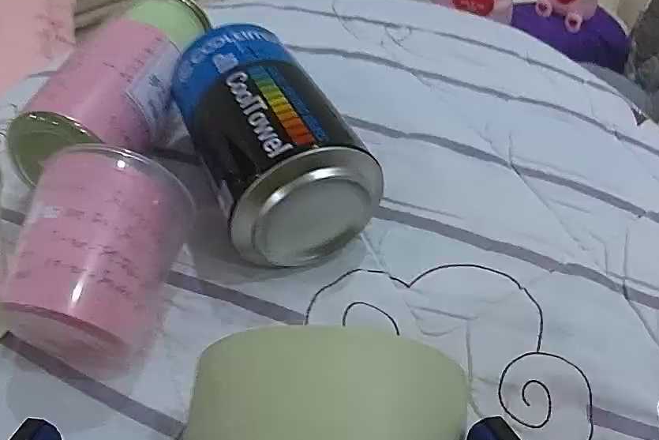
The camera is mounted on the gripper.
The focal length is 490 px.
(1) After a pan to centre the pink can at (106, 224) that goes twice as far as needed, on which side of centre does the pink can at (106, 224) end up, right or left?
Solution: Right.
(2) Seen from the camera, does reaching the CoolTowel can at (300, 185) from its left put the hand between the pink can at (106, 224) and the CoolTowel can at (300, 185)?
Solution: Yes.
